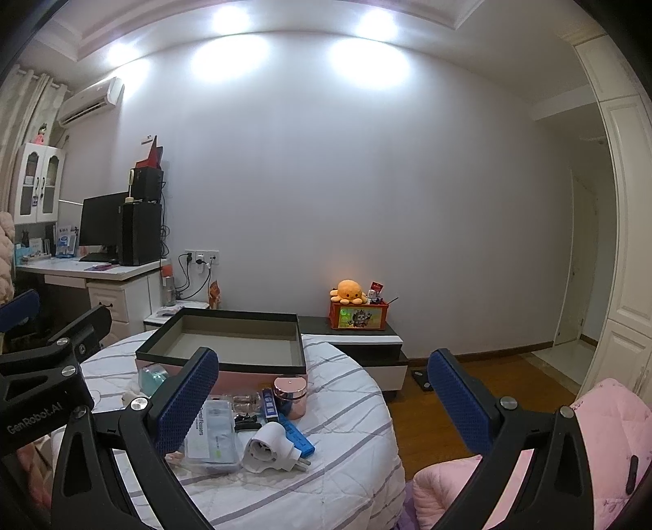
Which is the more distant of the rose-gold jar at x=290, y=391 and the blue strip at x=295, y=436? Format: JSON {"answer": "rose-gold jar"}
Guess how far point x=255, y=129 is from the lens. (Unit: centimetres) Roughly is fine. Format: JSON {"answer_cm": 138}
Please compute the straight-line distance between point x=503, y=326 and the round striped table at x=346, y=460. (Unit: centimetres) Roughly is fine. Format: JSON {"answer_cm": 231}
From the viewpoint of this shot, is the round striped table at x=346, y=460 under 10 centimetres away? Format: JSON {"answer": false}
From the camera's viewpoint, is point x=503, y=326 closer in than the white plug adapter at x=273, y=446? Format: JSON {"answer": false}
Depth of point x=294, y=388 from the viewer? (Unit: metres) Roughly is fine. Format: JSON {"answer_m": 0.31}
